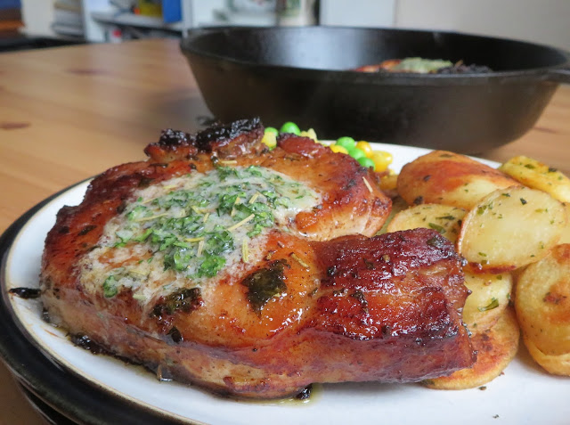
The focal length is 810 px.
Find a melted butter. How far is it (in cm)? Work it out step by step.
Position in the image: (192, 231)
Opposite edges: (80, 277), (306, 186)
Apparent span = √((306 − 80)² + (277 − 186)²) = 244 px
Actual span ≈ 8.2 cm
Distance = focal length × actual span / apparent span = 810 × 8.2 / 244 = 27.2 cm
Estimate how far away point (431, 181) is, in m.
0.331
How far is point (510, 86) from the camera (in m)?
0.416
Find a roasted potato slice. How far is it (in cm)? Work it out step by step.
Position in the image: (449, 180)
Opposite edges: (398, 180), (518, 183)
Apparent span = √((518 − 398)² + (183 − 180)²) = 120 px
Actual span ≈ 4.9 cm
Distance = focal length × actual span / apparent span = 810 × 4.9 / 120 = 33.1 cm
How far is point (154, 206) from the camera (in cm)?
28.8
